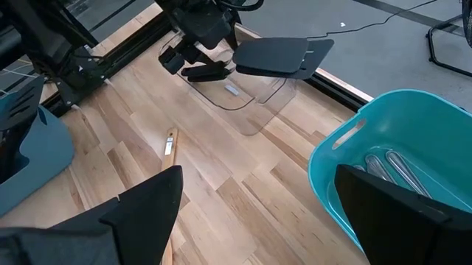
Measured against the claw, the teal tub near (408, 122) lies right.
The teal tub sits 327 millimetres from the camera.
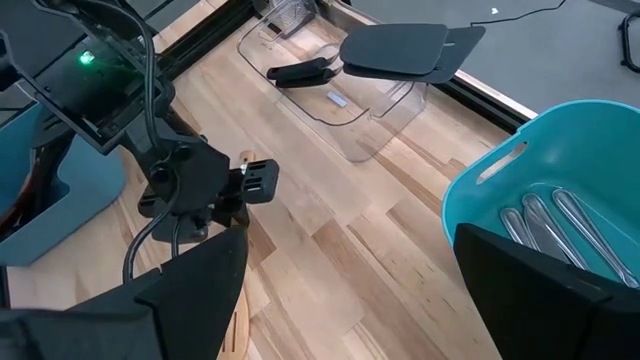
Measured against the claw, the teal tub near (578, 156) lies right.
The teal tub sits 322 millimetres from the camera.
